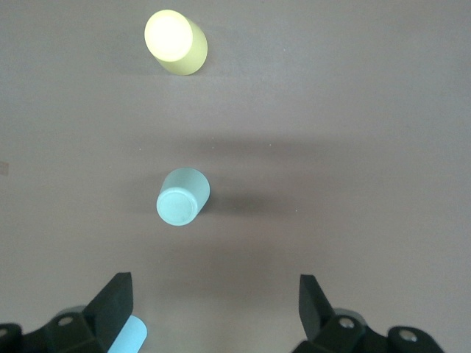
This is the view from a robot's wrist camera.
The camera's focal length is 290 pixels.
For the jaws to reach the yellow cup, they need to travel 60mm to the left, 200mm up and 194mm forward.
